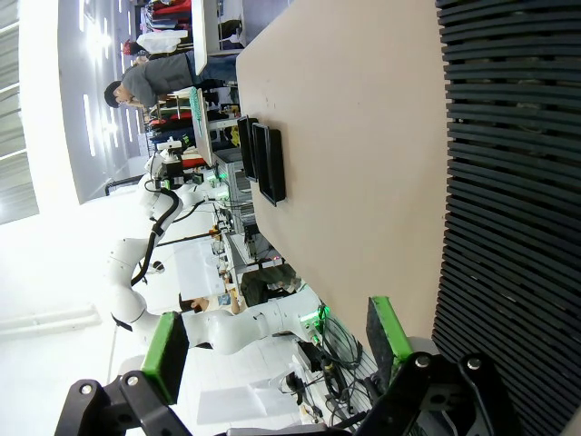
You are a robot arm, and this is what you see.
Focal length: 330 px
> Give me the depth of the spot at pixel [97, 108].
Somewhere near 458.2 cm.
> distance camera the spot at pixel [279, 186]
Approximately 75.2 cm.
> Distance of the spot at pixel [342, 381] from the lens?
The spot at pixel [342, 381] sits about 101.5 cm away.
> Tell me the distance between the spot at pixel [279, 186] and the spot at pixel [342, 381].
Best guess: 69.8 cm.
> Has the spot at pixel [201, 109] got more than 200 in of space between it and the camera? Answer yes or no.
no
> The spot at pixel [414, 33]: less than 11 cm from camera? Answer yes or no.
no
